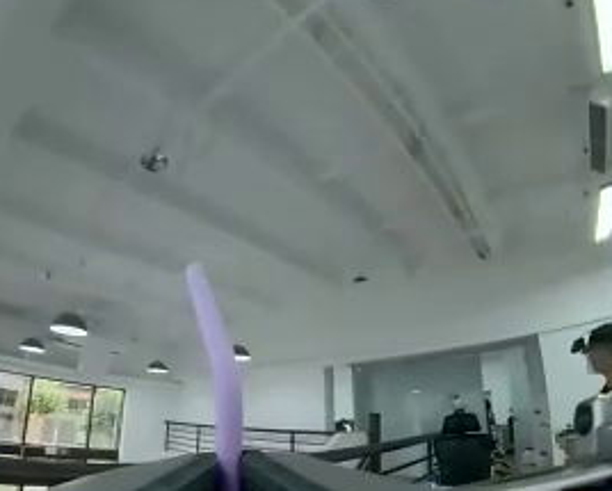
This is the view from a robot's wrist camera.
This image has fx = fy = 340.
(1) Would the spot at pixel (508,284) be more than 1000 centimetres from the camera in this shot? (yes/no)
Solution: no
